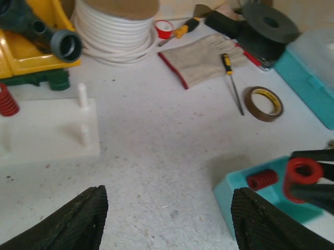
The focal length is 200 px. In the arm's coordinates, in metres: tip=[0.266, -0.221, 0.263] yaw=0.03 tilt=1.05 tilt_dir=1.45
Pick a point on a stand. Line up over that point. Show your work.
Stand: pixel (49, 130)
Where the gripper would land: (130, 241)
Offset right in the image: about -0.155 m
Offset up in the image: about 0.163 m
Image right, in the arm's axes = (cos(yaw), sin(yaw)) = (cos(0.03), sin(0.03)) = (1.000, 0.030)
Image up, in the arm's axes = (-sin(yaw), cos(yaw)) = (-0.030, 1.000)
Move = offset right * image right + offset up * image up = -0.155 * (1.000, 0.030) + 0.163 * (-0.030, 1.000) = (-0.160, 0.158) m
Goal = tip + move = (0.266, -0.221) + (-0.160, 0.158) = (0.106, -0.063) m
Distance to move = sqrt((-0.160)^2 + 0.158^2) = 0.225 m
Lined up to begin with (within 0.02 m)? 0.225 >= 0.02, so no
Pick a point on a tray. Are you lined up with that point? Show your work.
Tray: pixel (225, 202)
Where the gripper would land: (130, 241)
Offset right in the image: about 0.148 m
Offset up in the image: about 0.057 m
Image right, in the arm's axes = (cos(yaw), sin(yaw)) = (cos(0.03), sin(0.03)) = (1.000, 0.030)
Image up, in the arm's axes = (-sin(yaw), cos(yaw)) = (-0.030, 1.000)
Move = offset right * image right + offset up * image up = 0.148 * (1.000, 0.030) + 0.057 * (-0.030, 1.000) = (0.146, 0.061) m
Goal = tip + move = (0.266, -0.221) + (0.146, 0.061) = (0.412, -0.160) m
Distance to move = sqrt(0.146^2 + 0.061^2) = 0.158 m
Lined up (within 0.02 m)? 0.158 >= 0.02, so no
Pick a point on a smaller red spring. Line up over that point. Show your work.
Smaller red spring: pixel (262, 178)
Where the gripper would land: (130, 241)
Offset right in the image: about 0.227 m
Offset up in the image: about 0.101 m
Image right, in the arm's axes = (cos(yaw), sin(yaw)) = (cos(0.03), sin(0.03)) = (1.000, 0.030)
Image up, in the arm's axes = (-sin(yaw), cos(yaw)) = (-0.030, 1.000)
Move = offset right * image right + offset up * image up = 0.227 * (1.000, 0.030) + 0.101 * (-0.030, 1.000) = (0.224, 0.108) m
Goal = tip + move = (0.266, -0.221) + (0.224, 0.108) = (0.490, -0.113) m
Distance to move = sqrt(0.224^2 + 0.108^2) = 0.249 m
Lined up to begin with (within 0.02 m)? 0.249 >= 0.02, so no
